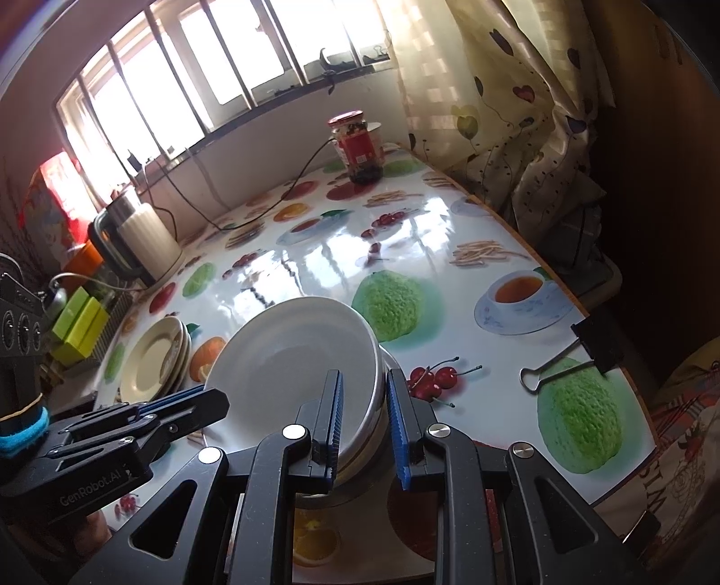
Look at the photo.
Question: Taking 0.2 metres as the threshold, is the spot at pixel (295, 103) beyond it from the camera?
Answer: Yes

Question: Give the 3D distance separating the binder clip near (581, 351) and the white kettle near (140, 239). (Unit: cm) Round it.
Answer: Around 74 centimetres

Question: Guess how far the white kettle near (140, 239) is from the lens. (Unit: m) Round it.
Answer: Around 0.45 metres

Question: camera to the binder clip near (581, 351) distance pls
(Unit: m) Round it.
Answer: Around 0.17 metres

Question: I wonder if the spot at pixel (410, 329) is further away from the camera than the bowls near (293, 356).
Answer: Yes

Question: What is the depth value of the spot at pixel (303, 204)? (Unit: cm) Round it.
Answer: Around 51 centimetres

